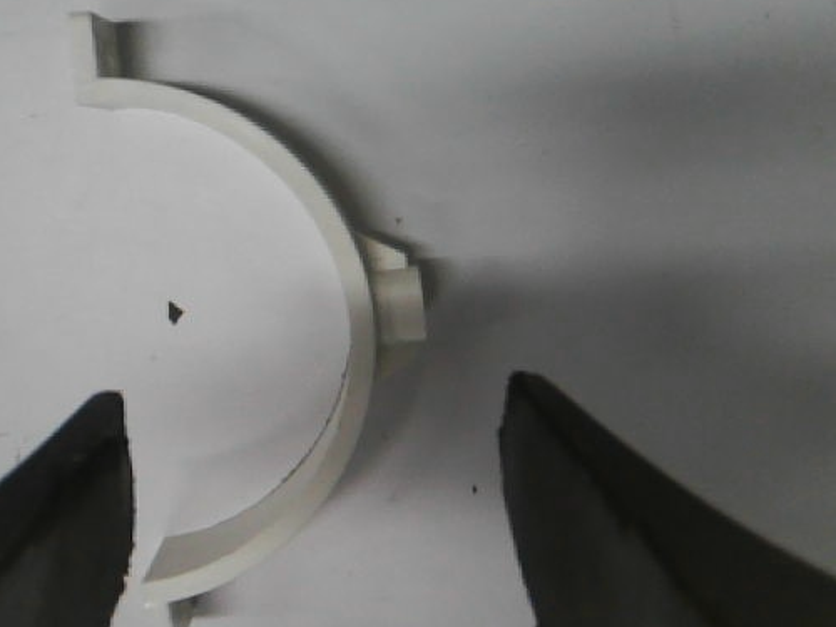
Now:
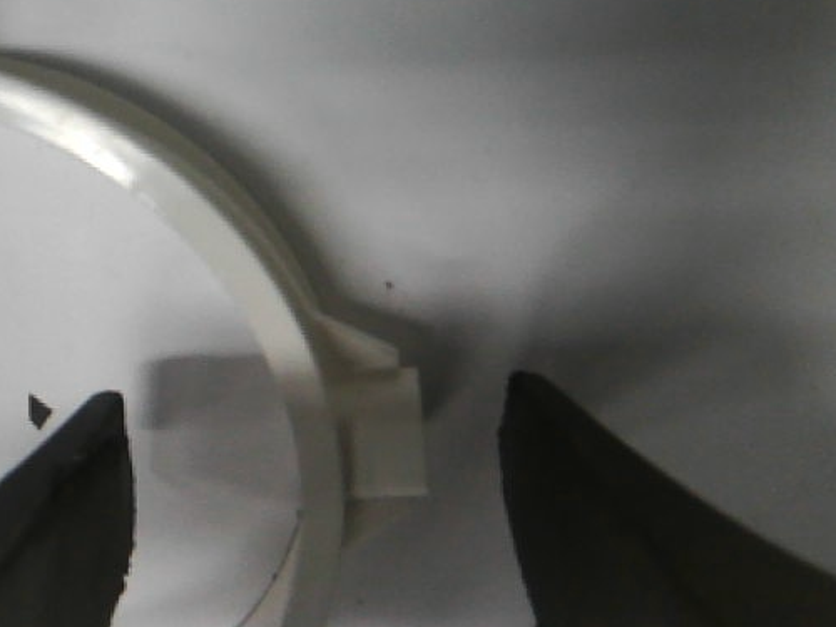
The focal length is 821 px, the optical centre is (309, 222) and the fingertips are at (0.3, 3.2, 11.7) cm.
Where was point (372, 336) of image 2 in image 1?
[390, 249]
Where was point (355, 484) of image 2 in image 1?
[381, 334]
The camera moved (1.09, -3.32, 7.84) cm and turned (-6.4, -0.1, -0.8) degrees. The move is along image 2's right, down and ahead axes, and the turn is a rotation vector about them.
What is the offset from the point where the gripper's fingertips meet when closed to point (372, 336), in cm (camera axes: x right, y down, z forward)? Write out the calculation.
Same point in image 1: (390, 249)
Lens distortion: small
Corrected for the turn = (390, 249) rotated by (6.4, 0.1, 0.8) degrees = (392, 158)
Parallax in y = 158 − 336 = -178 px
Pixels from centre = 158 − 222 = -64 px
Depth = (focal length × move down − pixels from centre × move ahead) ÷ parallax = (821 × (-3.32) − (-64) × 7.84) ÷ (-178) = (-2725.72 − (-501.76)) ÷ (-178) = -2223.96 ÷ (-178) = 12.5 cm
Right of the camera = (x − centre x) × depth ÷ focal length = (372 − 309) × 12.5 ÷ 821 = 1.0 cm
Down from the camera = (y − centre y) × depth ÷ focal length = (336 − 222) × 12.5 ÷ 821 = 1.7 cm
From the fingertips = (right, down, depth) − fingertips = (1.0, 1.7, 12.5) − (0.3, 3.2, 11.7) = (0.7, -1.5, 0.8) cm
Between the fingers? maybe
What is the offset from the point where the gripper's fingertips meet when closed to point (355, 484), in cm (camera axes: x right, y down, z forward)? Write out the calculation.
Same point in image 1: (381, 334)
Lens distortion: small
Corrected for the turn = (381, 334) rotated by (6.4, 0.1, 0.8) degrees = (381, 243)
Parallax in y = 243 − 484 = -241 px
Pixels from centre = 243 − 222 = 21 px
Depth = (focal length × move down − pixels from centre × move ahead) ÷ parallax = (821 × (-3.32) − 21 × 7.84) ÷ (-241) = (-2725.72 − 164.64) ÷ (-241) = -2890.36 ÷ (-241) = 12.0 cm
Right of the camera = (x − centre x) × depth ÷ focal length = (355 − 309) × 12.0 ÷ 821 = 0.7 cm
Down from the camera = (y − centre y) × depth ÷ focal length = (484 − 222) × 12.0 ÷ 821 = 3.8 cm
From the fingertips = (right, down, depth) − fingertips = (0.7, 3.8, 12.0) − (0.3, 3.2, 11.7) = (0.4, 0.6, 0.3) cm
Between the fingers? yes
